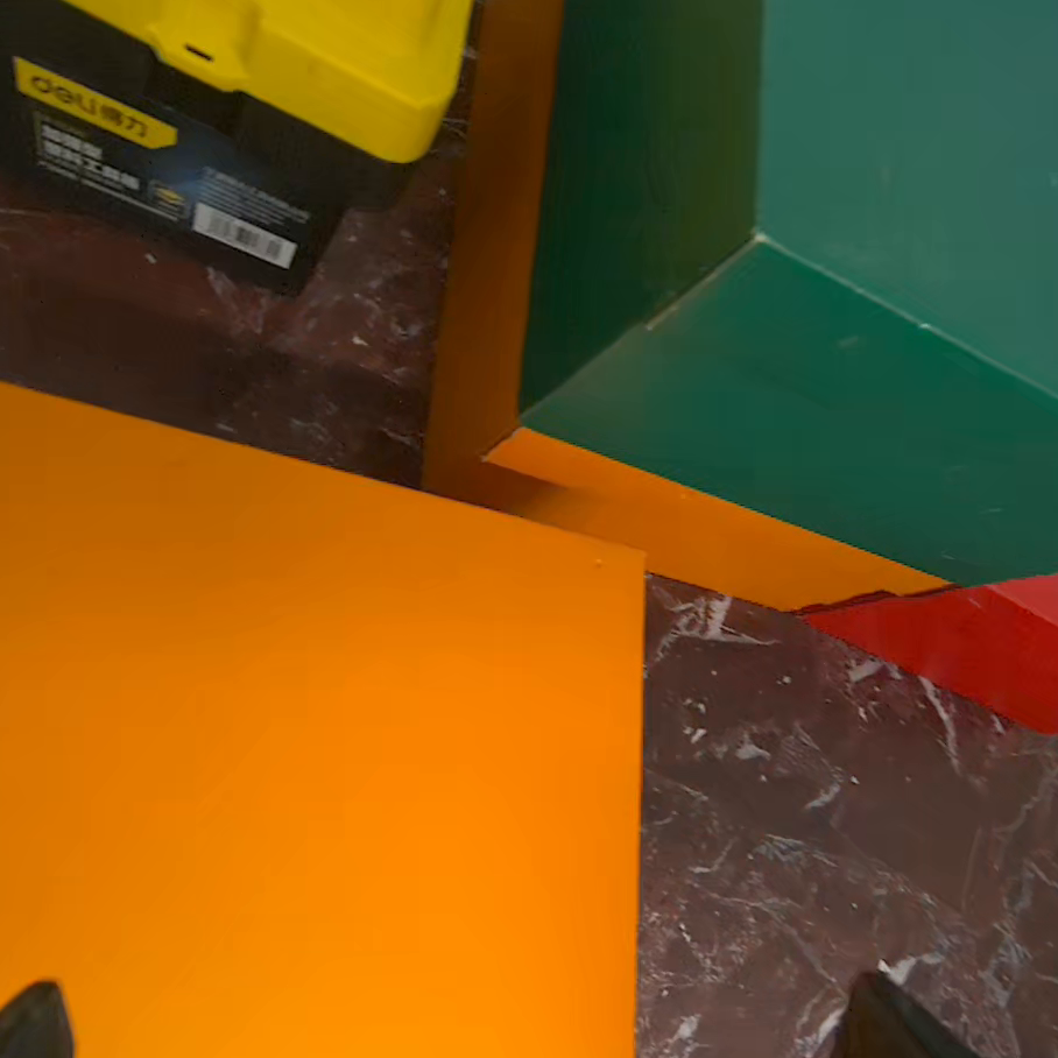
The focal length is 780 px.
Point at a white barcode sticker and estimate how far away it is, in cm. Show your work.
Pixel: (212, 221)
Edge pixels: (194, 215), (294, 256)
Size in the image = √((294 - 194)² + (256 - 215)²) = 108 px
Real size ≈ 4.3 cm
Distance = focal length × real size / size in the image = 780 × 4.3 / 108 = 31.1 cm
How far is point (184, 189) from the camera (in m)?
0.31
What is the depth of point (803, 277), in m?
0.19
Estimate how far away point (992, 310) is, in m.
0.21
